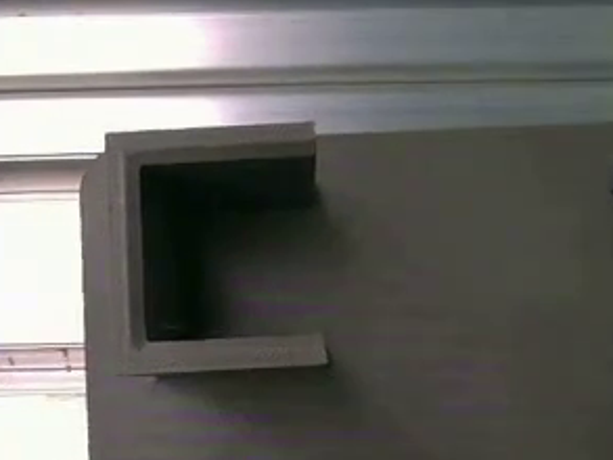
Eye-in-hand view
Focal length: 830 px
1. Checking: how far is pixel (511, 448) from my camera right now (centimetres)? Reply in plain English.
The image puts pixel (511, 448) at a depth of 16.3 centimetres.
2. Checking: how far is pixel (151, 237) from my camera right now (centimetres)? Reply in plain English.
The image puts pixel (151, 237) at a depth of 14.0 centimetres.
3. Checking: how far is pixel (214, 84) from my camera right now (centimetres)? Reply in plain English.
The image puts pixel (214, 84) at a depth of 18.4 centimetres.
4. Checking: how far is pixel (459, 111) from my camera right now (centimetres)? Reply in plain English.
The image puts pixel (459, 111) at a depth of 18.3 centimetres.
